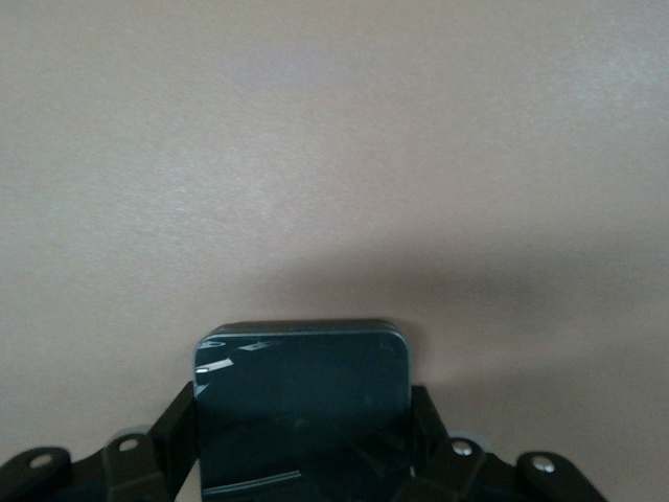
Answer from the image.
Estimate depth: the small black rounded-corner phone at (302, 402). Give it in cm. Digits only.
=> 13.5
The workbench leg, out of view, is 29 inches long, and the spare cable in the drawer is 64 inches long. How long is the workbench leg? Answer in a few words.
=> 29 inches
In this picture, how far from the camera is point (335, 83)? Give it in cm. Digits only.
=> 15.1
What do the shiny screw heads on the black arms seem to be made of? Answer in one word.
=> Metal
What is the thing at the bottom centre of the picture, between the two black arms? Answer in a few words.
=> a dark, glossy, rounded slab, like a phone
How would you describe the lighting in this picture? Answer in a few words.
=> dim, with soft shadows
